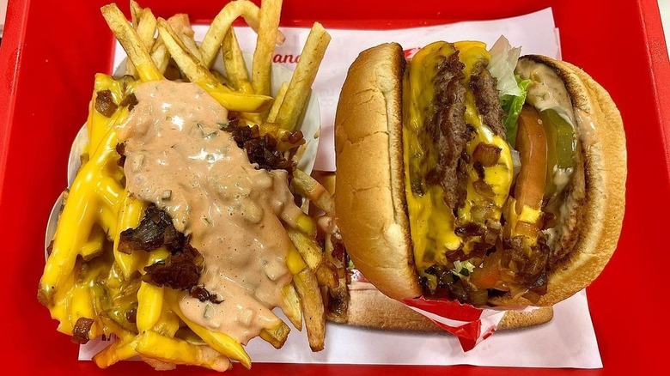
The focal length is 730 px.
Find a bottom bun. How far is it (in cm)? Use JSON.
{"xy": [415, 321], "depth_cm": 31.0}
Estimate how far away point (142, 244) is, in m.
0.252
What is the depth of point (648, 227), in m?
0.306
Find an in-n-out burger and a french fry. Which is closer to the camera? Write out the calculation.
In-n-out burger: pixel (477, 173), depth ≈ 23.3 cm
French fry: pixel (82, 215), depth ≈ 26.6 cm
Comparison: 23.3 < 26.6
Answer: in-n-out burger
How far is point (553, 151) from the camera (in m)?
0.239
